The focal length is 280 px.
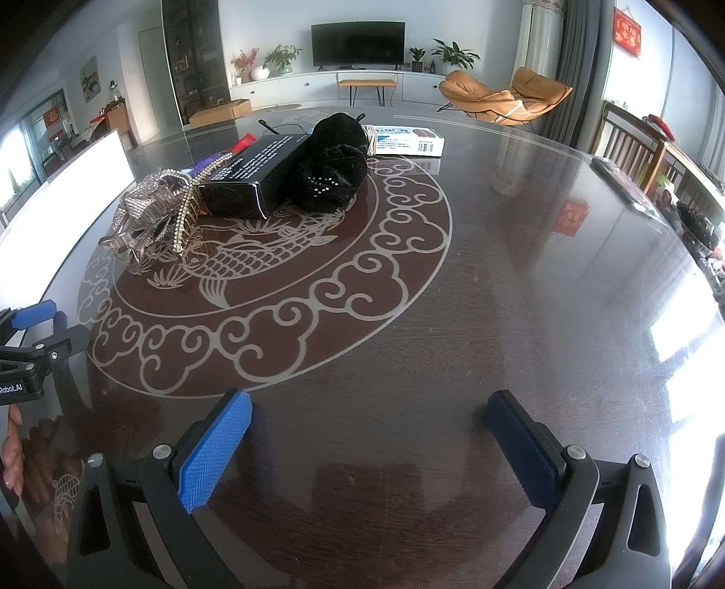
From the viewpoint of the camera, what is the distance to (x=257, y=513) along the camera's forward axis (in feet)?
0.28

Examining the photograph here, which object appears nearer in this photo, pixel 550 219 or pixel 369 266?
pixel 369 266

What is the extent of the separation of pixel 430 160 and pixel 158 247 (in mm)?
273

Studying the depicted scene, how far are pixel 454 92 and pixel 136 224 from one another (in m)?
1.93

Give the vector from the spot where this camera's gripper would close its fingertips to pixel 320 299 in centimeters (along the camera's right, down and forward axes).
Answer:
(-2.6, -4.3, 1.9)

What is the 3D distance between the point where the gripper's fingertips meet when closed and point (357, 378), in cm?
1.1

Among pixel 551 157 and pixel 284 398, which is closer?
pixel 284 398

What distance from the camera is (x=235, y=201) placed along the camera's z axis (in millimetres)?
180

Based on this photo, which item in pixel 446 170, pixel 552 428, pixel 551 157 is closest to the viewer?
pixel 552 428

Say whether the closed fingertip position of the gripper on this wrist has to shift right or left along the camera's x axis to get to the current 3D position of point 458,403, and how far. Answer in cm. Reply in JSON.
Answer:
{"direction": "right", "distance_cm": 3.9}

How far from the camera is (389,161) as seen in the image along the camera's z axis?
0.25 meters

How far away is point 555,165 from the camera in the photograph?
0.972 feet

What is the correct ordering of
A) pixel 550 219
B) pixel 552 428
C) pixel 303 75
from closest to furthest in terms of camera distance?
pixel 552 428, pixel 550 219, pixel 303 75

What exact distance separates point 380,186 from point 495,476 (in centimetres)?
21.8

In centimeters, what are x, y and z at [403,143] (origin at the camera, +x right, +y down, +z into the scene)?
(3.6, -17.1, 24.9)

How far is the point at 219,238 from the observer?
18.2 centimetres

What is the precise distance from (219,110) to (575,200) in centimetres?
287.3

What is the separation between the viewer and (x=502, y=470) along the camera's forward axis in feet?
0.31

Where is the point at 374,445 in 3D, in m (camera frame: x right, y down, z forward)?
(0.003, 0.054, 0.104)

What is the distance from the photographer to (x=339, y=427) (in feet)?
0.36

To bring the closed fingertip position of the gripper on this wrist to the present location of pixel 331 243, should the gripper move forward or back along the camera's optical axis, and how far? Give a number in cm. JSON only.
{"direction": "forward", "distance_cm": 4.5}

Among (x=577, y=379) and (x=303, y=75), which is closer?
(x=577, y=379)

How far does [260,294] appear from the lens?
0.15 m

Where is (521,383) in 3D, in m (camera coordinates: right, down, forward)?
(0.074, 0.035, 0.118)

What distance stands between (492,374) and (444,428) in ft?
0.12

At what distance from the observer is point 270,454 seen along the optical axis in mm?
100

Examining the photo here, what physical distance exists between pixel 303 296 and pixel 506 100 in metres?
1.76
